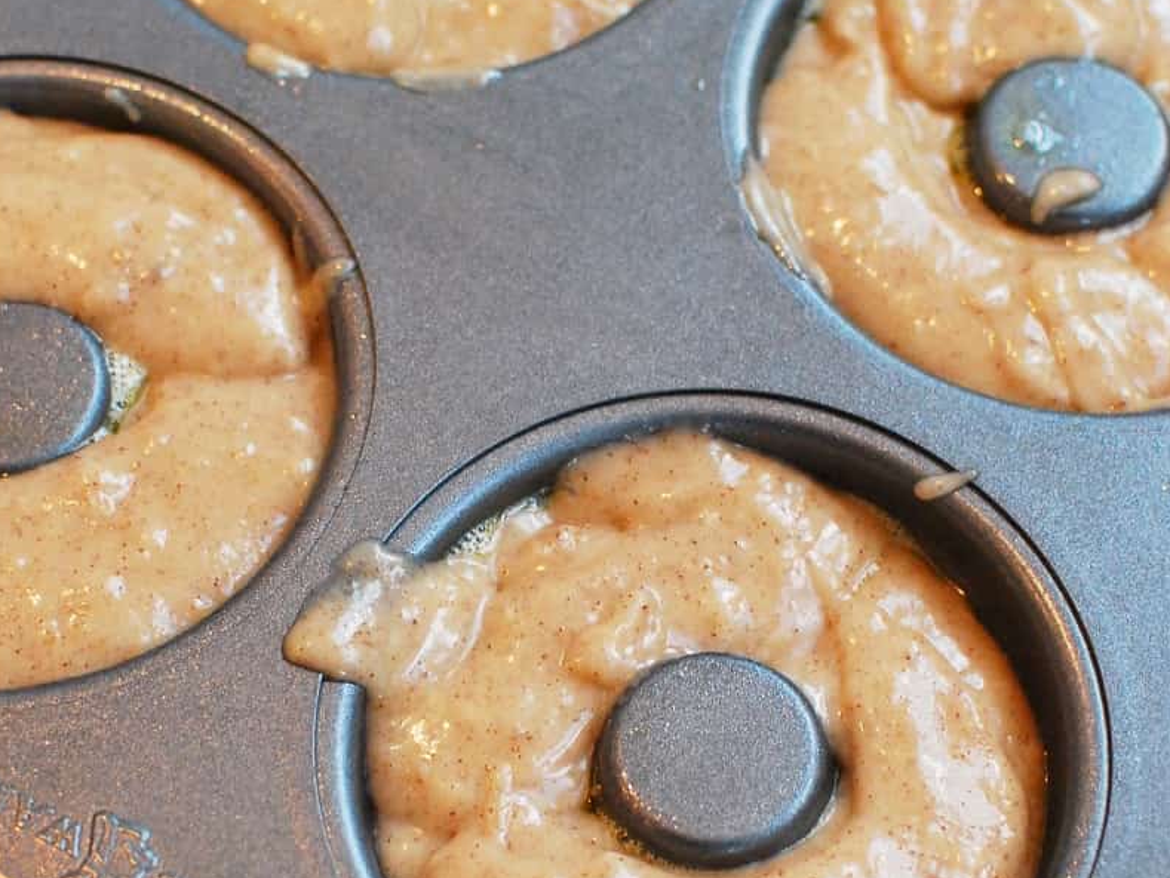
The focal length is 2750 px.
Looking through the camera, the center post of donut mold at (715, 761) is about 294 millimeters away.
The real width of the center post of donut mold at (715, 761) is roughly 26 millimeters.
